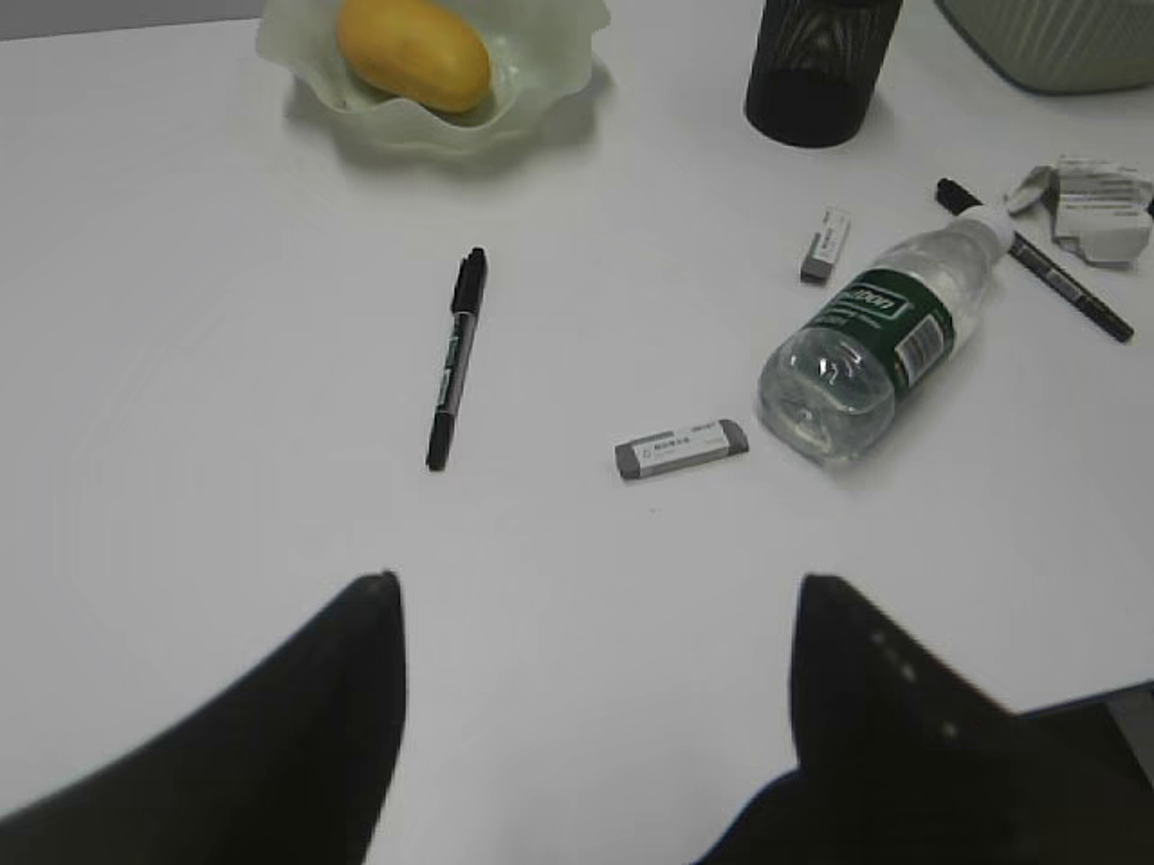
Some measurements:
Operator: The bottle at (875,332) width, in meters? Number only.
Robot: 0.052
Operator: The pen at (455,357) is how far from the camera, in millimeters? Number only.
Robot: 441
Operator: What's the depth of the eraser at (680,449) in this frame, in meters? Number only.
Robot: 0.412
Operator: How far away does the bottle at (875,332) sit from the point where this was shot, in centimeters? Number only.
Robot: 38.1
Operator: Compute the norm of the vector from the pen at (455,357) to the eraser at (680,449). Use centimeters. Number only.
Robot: 12.2
